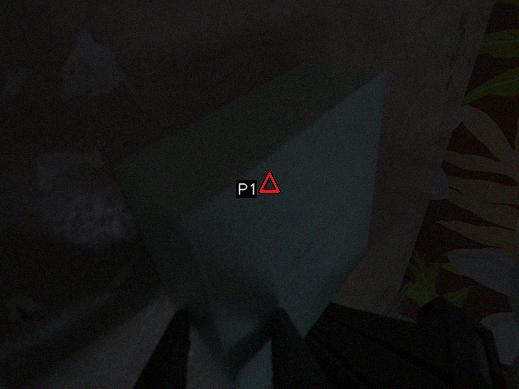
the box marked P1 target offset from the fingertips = Right 9 mm, up 53 mm and back 0 mm.
